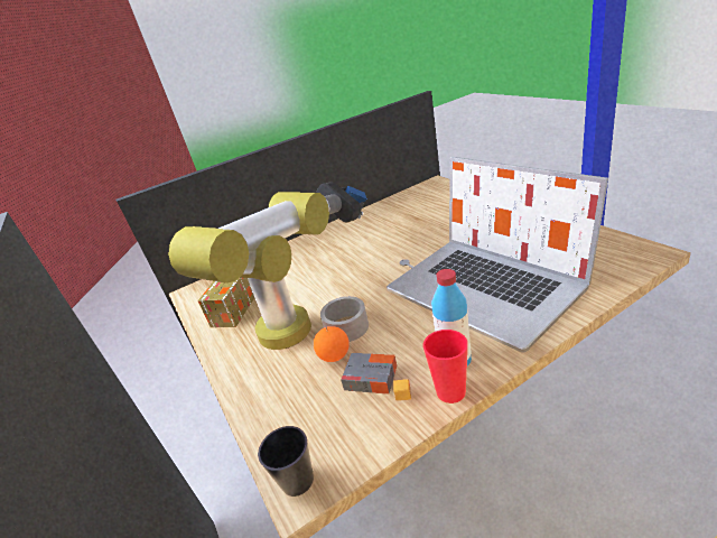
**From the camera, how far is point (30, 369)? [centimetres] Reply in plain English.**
It's 69.1 cm away.

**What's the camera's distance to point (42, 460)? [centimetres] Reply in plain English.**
58.4 cm from the camera.

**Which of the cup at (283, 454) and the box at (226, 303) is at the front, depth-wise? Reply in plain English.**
Going with the cup.

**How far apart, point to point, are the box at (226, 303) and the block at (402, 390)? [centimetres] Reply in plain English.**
Close to 46.2 cm.

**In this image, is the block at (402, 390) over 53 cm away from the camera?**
yes

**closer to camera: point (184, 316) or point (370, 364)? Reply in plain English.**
Point (370, 364) is nearer the lens.

